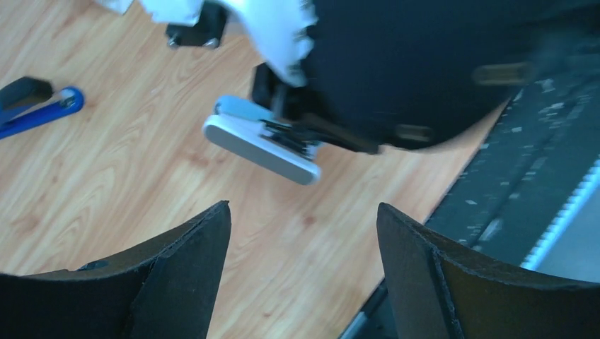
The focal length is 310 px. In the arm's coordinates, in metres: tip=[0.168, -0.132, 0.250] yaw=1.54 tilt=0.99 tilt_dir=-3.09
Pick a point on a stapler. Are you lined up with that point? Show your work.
Stapler: at (27, 93)
Going straight down, the gripper lands at: (325, 204)
Gap right in the picture ≈ -0.362 m
Gap up in the picture ≈ 0.131 m
Picture right, in the arm's axes = (cos(yaw), sin(yaw)) = (cos(1.54), sin(1.54)) = (0.031, 1.000)
Picture up, in the arm's axes = (-sin(yaw), cos(yaw)) = (-1.000, 0.031)
Move = gap right · picture right + gap up · picture up = -0.362 · (0.031, 1.000) + 0.131 · (-1.000, 0.031) = (-0.142, -0.358) m
New position = tip + move = (0.168, -0.132) + (-0.142, -0.358) = (0.026, -0.490) m
Distance to move = √((-0.142)² + (-0.358)²) = 0.385 m
Lined up (within 0.02 m)? 0.385 ≥ 0.02, so no
